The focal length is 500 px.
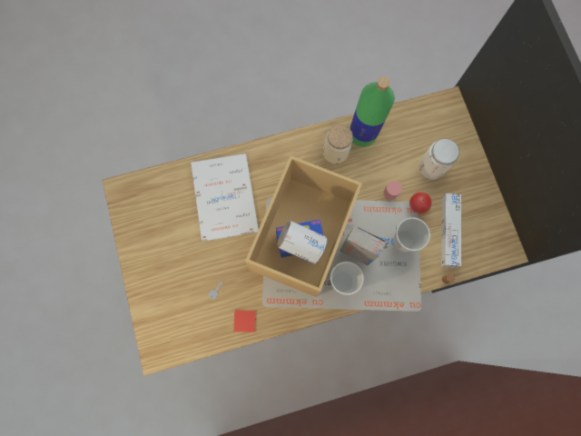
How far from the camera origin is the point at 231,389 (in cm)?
221.3

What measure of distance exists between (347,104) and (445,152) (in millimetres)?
1269

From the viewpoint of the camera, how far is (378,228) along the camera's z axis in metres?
1.432

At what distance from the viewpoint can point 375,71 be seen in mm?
2593

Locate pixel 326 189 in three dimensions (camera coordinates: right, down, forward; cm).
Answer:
(10.3, -8.2, 142.2)

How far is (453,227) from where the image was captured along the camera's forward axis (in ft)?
4.592

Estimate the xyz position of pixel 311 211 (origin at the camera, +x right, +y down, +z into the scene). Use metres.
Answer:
(0.062, -0.020, 1.437)

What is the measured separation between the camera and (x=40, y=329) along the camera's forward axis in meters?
2.257

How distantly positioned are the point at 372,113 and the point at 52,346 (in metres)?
1.817

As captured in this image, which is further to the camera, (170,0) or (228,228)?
(170,0)

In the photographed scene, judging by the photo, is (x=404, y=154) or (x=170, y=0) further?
(x=170, y=0)

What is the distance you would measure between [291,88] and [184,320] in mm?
1556

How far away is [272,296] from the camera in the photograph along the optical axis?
1.381m

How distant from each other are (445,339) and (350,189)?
126.0 centimetres

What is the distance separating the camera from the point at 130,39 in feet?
8.558

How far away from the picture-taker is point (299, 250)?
123.1 centimetres

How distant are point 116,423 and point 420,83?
7.176 feet

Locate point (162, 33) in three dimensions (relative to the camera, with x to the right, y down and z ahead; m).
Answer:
(-0.672, -0.974, 2.621)

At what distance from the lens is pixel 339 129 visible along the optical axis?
1.365 m

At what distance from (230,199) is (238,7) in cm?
163.8
